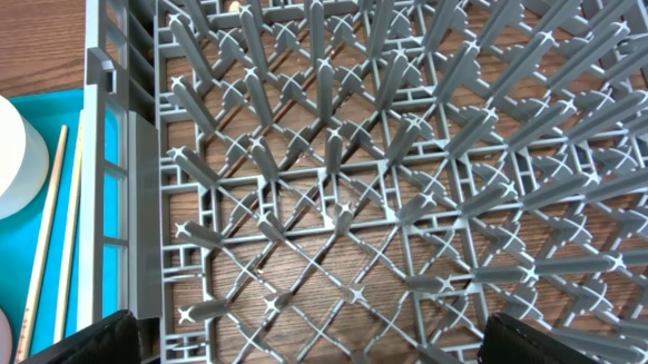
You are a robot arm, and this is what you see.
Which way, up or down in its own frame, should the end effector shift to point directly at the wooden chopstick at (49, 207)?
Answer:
It's down in the gripper's frame.
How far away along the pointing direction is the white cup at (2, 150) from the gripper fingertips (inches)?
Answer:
8.3 inches.
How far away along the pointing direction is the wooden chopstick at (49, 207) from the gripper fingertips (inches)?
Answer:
8.6 inches.
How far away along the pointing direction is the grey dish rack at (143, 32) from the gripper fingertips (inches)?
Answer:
11.3 inches.
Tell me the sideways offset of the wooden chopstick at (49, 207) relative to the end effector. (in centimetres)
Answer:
Close to 23.7 centimetres to the left.
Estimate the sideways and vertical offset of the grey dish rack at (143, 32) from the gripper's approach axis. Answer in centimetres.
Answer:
It's 15.4 centimetres to the left and 7.3 centimetres up.
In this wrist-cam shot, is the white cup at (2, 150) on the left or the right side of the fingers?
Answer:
Confirmed: left.
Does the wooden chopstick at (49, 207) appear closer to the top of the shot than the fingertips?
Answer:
Yes.
